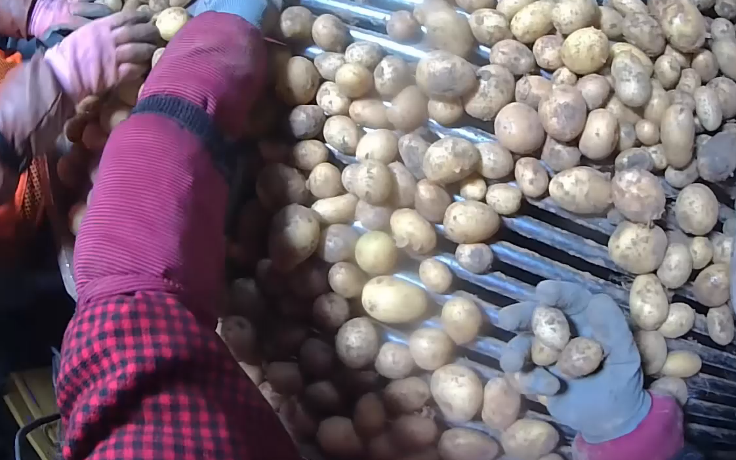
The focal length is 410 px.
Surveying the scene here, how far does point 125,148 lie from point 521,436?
1.317 feet

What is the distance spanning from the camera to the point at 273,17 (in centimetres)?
36.0

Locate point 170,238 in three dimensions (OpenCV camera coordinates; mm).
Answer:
(-114, 8, 213)

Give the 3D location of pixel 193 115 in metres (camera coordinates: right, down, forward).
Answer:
(-0.128, -0.077, 0.263)

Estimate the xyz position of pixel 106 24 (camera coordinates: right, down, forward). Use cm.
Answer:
(-32.1, -22.1, 35.7)

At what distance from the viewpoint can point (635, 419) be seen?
9.75 inches

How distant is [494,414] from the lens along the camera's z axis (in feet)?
1.113

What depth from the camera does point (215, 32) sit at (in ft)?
0.930

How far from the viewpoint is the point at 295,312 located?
1.250 ft

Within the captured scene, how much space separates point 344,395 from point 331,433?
4.4cm

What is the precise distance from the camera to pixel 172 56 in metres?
0.268

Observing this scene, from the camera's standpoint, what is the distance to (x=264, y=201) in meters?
0.389

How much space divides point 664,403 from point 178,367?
34.5 centimetres

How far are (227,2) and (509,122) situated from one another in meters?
0.290

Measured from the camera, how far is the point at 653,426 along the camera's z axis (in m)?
0.236

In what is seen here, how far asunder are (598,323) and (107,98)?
0.609 meters

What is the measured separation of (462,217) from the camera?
1.096ft
